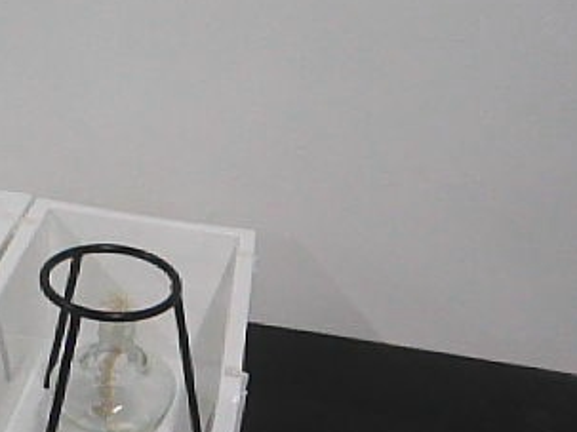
[INFO] farther from lens, pixel 99,343 or pixel 461,364: pixel 461,364
[INFO] pixel 332,373 to pixel 99,343 straight line: 22.2 centimeters
[INFO] depth at pixel 362,307: 74.8 centimeters
[INFO] estimated depth of pixel 166,136: 69.0 centimeters
[INFO] pixel 332,373 depth value: 70.8 centimeters
[INFO] pixel 543,381 depth from viewpoint: 74.7 centimeters
[INFO] sensor-to-pixel 14,168 distance: 70.5 centimeters
